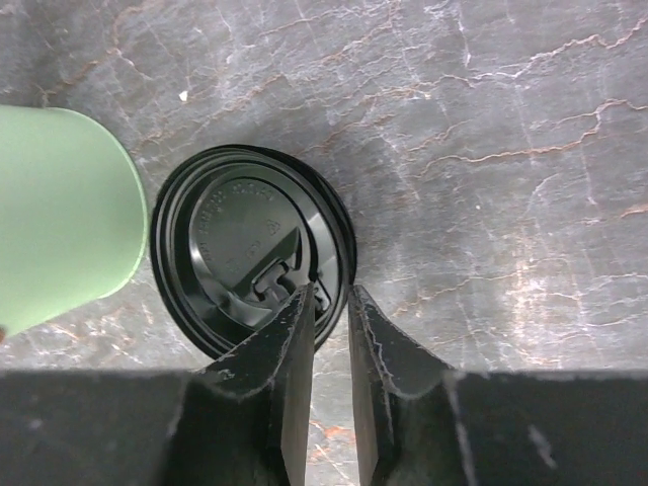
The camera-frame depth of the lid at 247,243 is 189 mm.
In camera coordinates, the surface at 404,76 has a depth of 180 mm.
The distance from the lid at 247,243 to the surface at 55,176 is 84 mm.
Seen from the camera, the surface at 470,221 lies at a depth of 185 mm.
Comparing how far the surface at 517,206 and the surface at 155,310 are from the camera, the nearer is the surface at 517,206.
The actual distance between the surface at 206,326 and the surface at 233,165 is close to 73 mm.
